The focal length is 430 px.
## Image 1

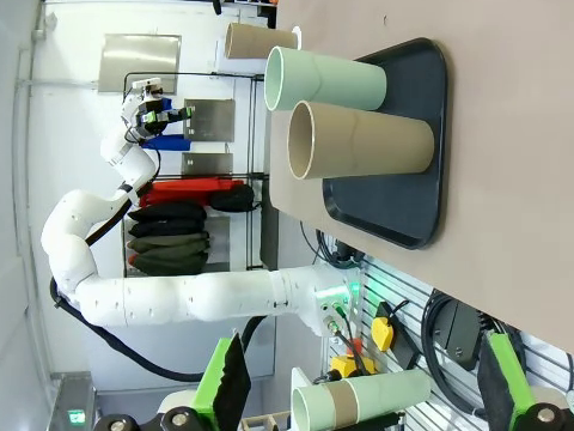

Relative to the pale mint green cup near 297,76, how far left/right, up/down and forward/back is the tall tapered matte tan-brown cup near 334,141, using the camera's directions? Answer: 0.050 m to the right, 0.102 m down and 0.086 m back.
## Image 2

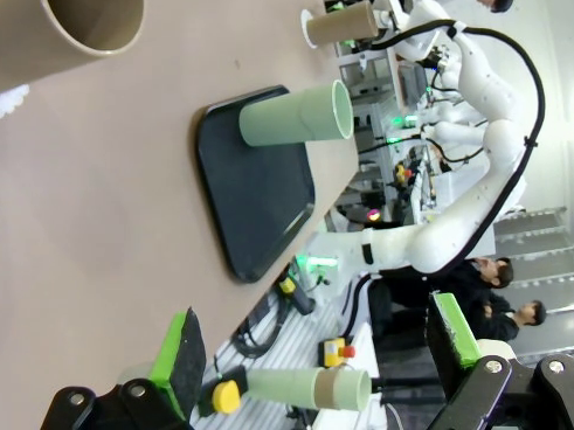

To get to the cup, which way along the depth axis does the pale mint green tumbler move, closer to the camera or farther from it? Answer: Closer.
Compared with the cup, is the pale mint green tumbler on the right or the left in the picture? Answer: Right.
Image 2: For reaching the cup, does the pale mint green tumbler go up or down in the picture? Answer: Up.
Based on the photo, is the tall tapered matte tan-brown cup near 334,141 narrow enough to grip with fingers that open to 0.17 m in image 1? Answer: Yep.
